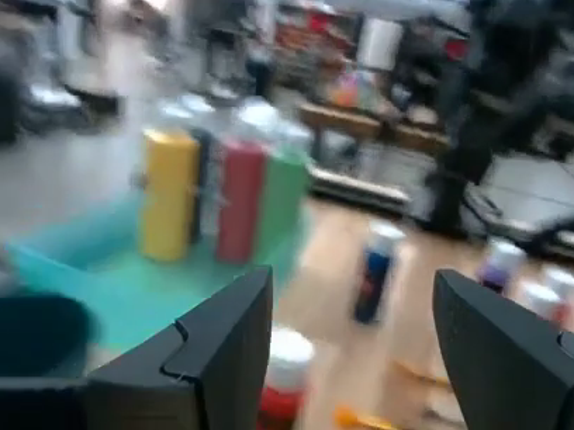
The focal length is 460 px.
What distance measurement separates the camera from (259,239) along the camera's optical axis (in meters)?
0.532

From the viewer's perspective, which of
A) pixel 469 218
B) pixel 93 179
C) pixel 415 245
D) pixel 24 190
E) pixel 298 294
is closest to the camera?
pixel 298 294

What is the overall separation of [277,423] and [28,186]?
108.66 inches

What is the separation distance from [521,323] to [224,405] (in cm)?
5.0

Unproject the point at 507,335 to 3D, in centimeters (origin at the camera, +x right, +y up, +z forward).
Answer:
(3.5, -1.9, 7.1)

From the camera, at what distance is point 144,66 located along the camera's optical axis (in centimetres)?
403.1

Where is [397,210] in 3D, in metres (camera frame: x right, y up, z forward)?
(0.184, 0.008, 0.751)

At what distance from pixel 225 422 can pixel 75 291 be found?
1.079ft

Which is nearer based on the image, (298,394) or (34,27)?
(298,394)

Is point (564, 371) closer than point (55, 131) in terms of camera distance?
Yes

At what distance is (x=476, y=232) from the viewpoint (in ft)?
2.410

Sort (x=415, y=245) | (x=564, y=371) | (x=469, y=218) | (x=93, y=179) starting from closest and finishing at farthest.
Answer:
(x=564, y=371) → (x=415, y=245) → (x=469, y=218) → (x=93, y=179)

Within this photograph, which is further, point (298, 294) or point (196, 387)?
point (298, 294)

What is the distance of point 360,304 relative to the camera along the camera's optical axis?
1.477 feet

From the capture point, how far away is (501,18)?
1.295 feet

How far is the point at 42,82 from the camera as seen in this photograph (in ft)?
12.507

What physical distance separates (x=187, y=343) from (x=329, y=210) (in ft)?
2.078

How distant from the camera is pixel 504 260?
0.446 m

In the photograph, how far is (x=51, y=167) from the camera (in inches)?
113.68

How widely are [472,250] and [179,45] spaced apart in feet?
11.989

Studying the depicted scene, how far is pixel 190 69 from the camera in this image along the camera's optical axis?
384.4cm

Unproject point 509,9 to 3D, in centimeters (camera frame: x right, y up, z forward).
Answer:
(19.6, 18.1, 38.7)

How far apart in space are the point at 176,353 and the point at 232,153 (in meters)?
0.436
